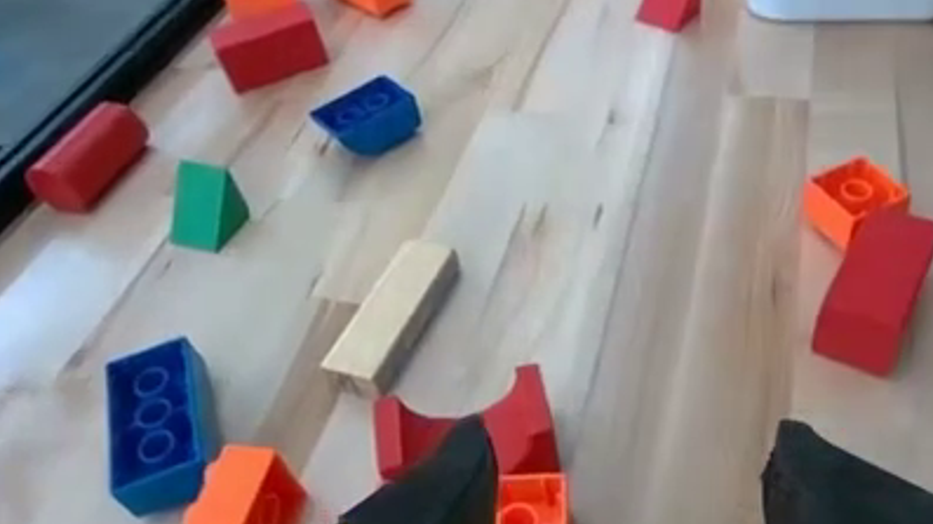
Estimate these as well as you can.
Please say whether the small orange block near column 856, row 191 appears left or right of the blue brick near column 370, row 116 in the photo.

right

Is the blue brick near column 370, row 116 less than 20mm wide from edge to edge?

No

